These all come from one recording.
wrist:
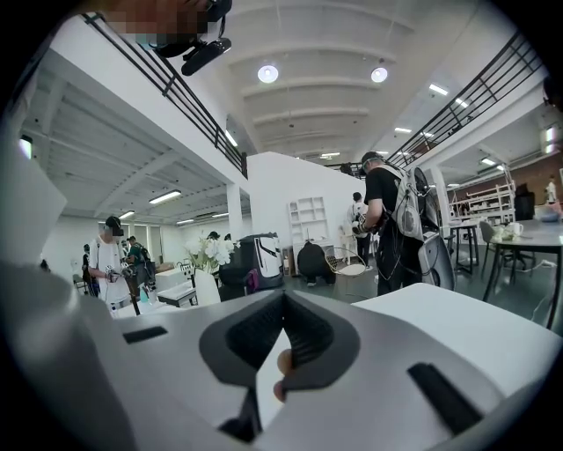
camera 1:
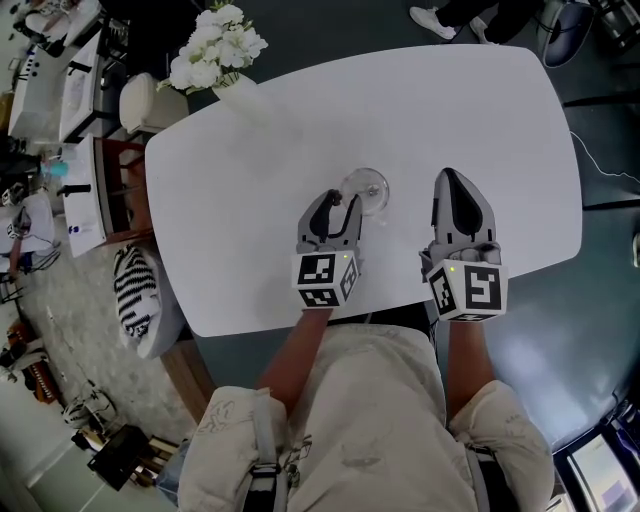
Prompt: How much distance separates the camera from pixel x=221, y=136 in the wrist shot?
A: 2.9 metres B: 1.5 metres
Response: A

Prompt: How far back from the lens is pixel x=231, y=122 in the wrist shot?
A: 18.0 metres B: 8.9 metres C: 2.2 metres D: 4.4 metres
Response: D

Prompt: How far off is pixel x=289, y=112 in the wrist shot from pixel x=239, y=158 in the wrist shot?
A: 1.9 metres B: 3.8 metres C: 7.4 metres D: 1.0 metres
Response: B

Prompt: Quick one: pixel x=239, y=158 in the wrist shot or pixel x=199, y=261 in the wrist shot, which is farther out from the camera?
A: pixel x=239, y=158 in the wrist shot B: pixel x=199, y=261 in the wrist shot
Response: A

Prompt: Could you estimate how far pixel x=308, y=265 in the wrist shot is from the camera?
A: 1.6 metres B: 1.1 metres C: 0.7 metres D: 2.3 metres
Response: D

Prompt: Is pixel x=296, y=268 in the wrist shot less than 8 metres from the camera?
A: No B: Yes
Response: B

